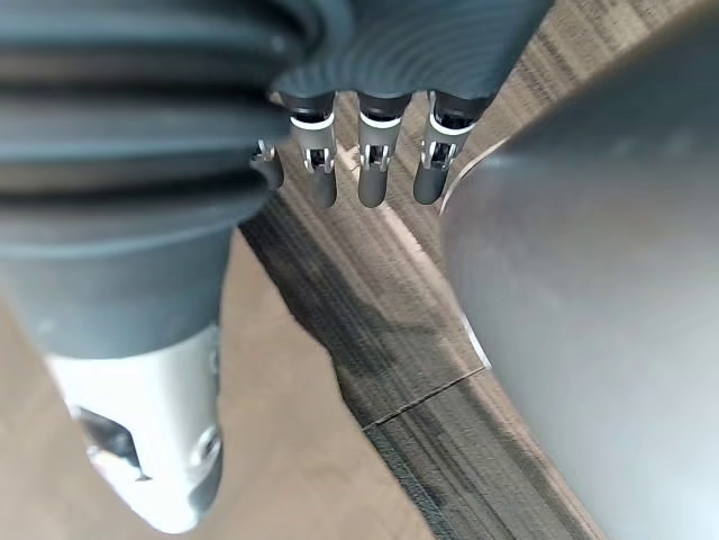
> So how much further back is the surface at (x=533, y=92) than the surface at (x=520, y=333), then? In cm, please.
43.3 centimeters.
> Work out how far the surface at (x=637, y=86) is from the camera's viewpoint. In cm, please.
8.5 centimeters.
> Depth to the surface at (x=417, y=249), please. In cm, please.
63.1 centimeters.
